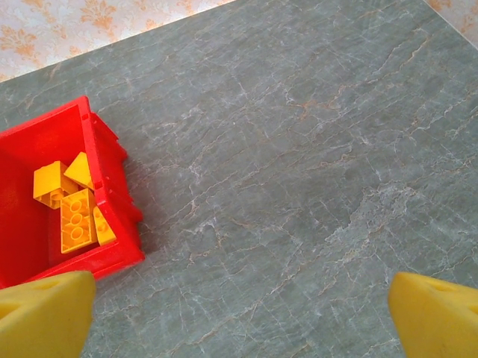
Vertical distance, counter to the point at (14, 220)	1.9 inches
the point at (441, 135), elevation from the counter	0.0 inches
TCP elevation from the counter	6.9 inches
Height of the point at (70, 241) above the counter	0.9 inches
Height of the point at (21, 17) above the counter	2.6 inches
